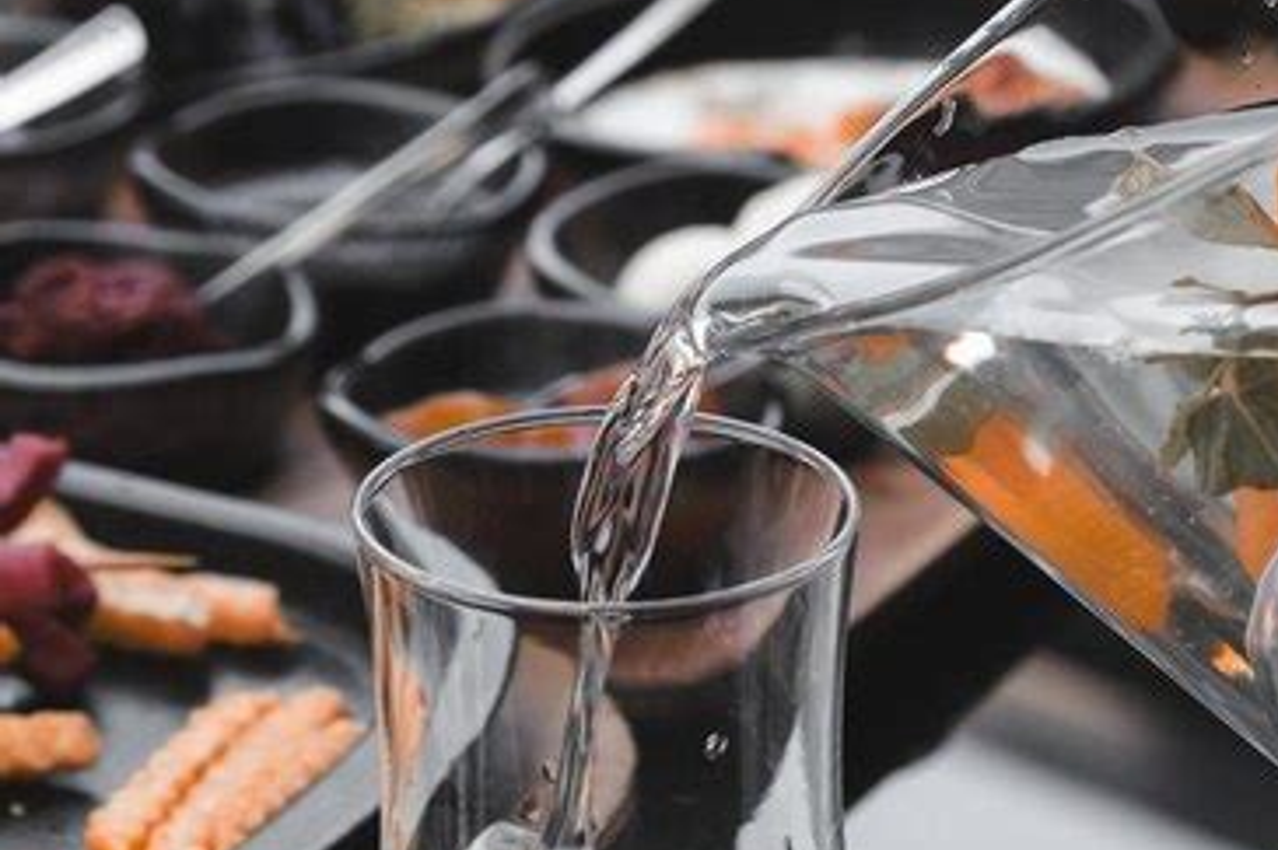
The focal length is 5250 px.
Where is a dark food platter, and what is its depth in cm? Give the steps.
Position in the image: (852, 29)
Edges: (502, 29), (1167, 29)
Size in the image = 1167 - 502 = 665 px
True size: about 17.5 cm
Depth = focal length * true size / size in the image = 5250 * 17.5 / 665 = 138.2 cm
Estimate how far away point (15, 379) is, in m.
1.096
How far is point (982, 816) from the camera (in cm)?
98.6
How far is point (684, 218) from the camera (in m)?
1.223
